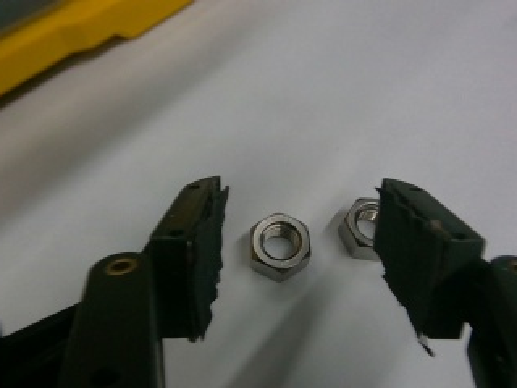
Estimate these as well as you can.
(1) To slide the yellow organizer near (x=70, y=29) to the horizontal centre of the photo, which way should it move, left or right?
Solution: Right.
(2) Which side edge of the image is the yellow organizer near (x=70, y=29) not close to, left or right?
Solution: Right.
